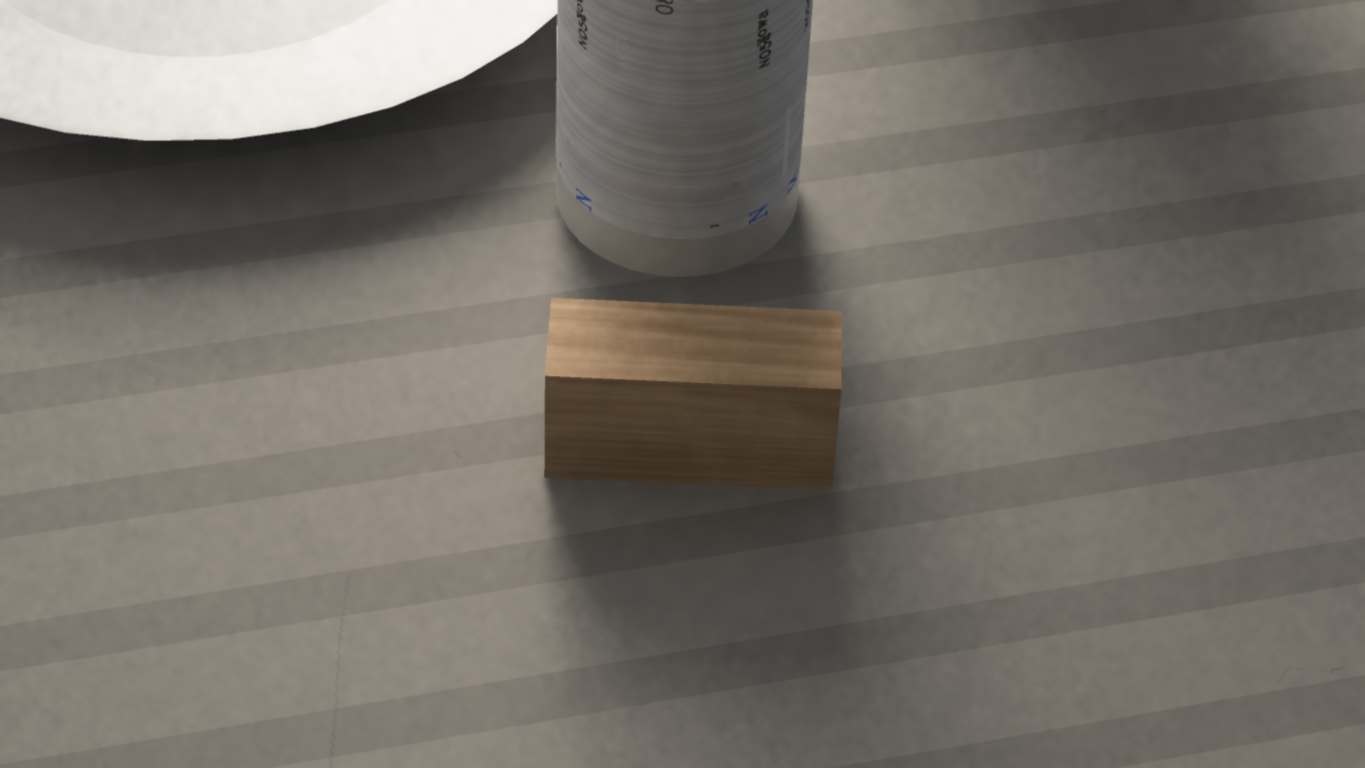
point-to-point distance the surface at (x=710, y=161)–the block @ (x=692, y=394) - 8.0cm
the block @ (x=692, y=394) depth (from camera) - 93.2cm
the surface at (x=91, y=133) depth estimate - 101.2cm
